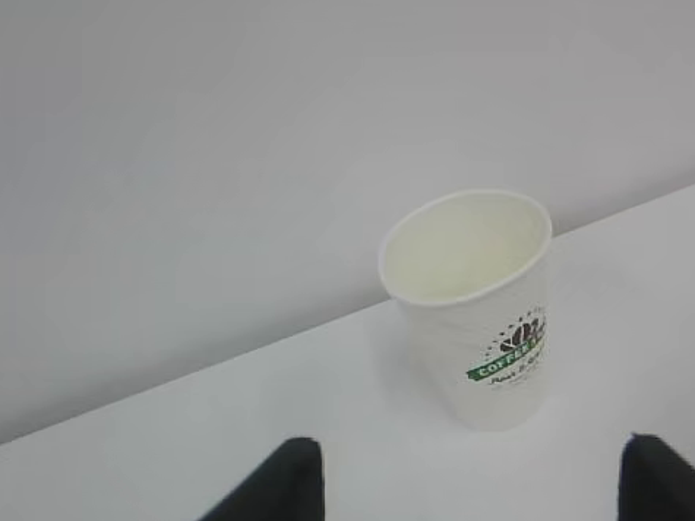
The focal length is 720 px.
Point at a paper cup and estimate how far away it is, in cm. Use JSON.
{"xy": [471, 309], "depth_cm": 32.4}
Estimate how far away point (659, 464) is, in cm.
10.5
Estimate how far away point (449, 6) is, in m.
0.407
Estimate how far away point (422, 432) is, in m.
0.416
